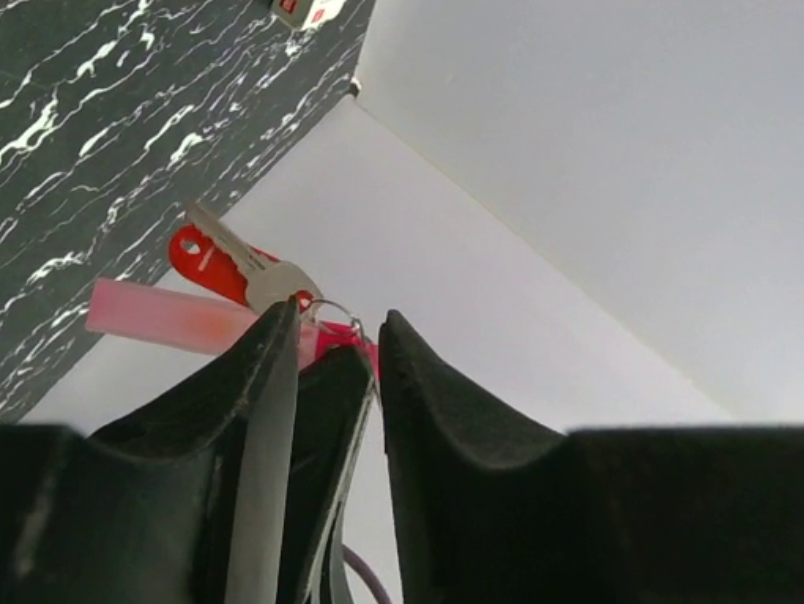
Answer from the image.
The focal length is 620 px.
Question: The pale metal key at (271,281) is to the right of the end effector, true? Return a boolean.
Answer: False

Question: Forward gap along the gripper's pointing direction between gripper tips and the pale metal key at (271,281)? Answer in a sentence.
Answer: The forward offset of the pale metal key at (271,281) from the gripper's fingertips along the gripper's axis is 1.3 inches.

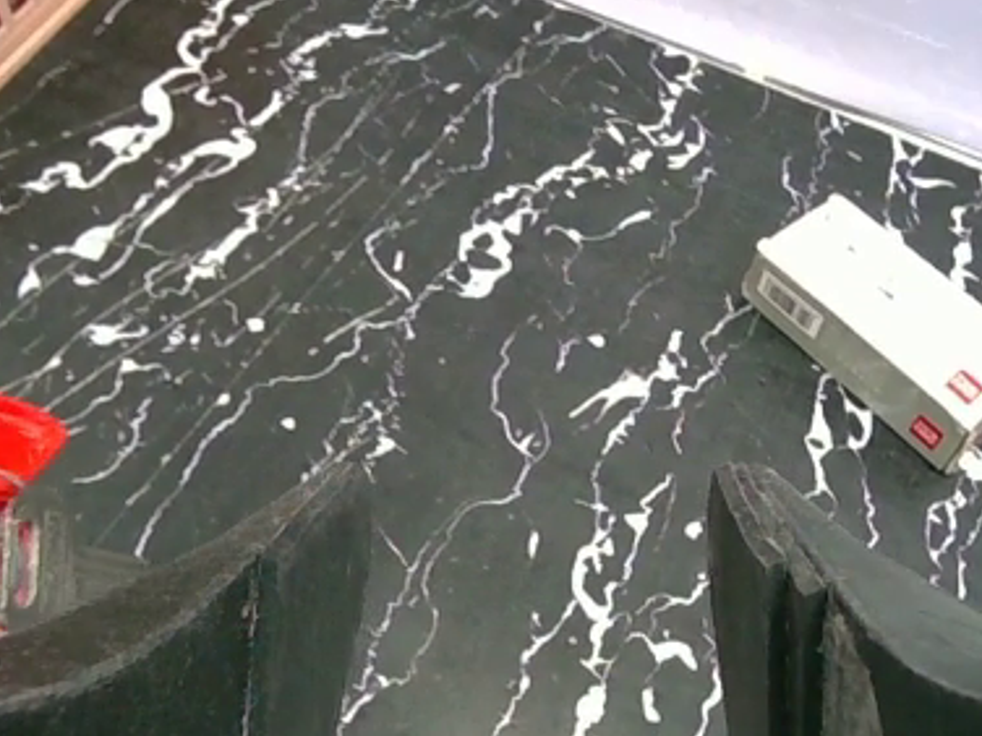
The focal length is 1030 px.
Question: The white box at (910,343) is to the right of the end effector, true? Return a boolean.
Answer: True

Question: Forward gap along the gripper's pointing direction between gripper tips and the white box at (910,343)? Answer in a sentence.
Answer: The forward offset of the white box at (910,343) from the gripper's fingertips along the gripper's axis is 7.0 inches.

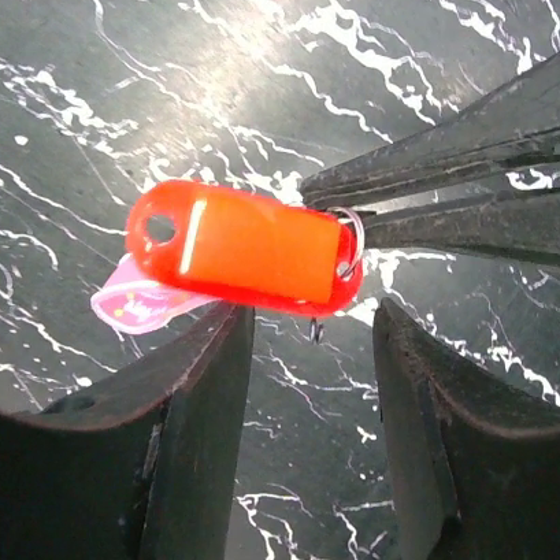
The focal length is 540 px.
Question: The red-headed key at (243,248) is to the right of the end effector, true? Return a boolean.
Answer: False

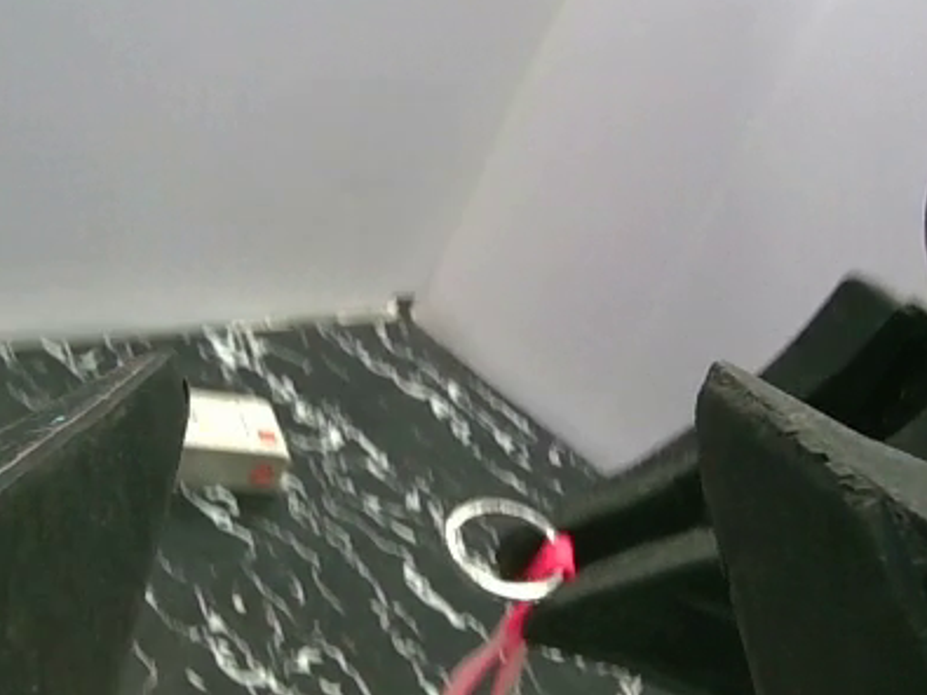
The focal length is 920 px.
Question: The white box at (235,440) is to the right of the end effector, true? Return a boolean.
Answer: False

